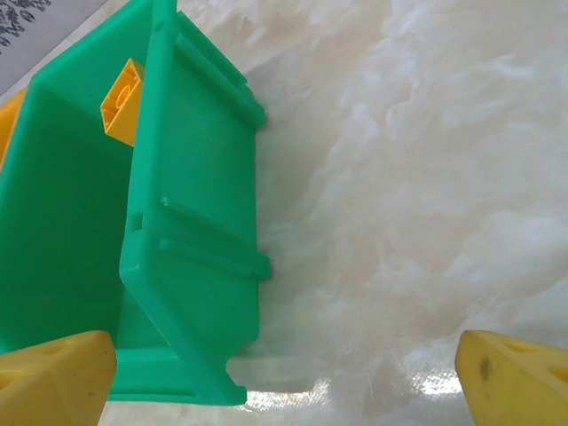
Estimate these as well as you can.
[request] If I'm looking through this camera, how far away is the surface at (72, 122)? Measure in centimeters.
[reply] Somewhere near 21.5 centimeters.
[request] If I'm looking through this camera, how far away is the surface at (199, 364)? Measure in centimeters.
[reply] Somewhere near 11.8 centimeters.
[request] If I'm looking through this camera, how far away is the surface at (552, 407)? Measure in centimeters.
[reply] Somewhere near 6.3 centimeters.
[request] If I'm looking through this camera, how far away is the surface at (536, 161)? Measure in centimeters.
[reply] Somewhere near 12.7 centimeters.
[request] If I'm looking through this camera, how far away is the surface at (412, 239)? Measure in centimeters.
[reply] Somewhere near 14.1 centimeters.
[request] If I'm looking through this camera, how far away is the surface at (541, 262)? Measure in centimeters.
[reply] Somewhere near 11.6 centimeters.
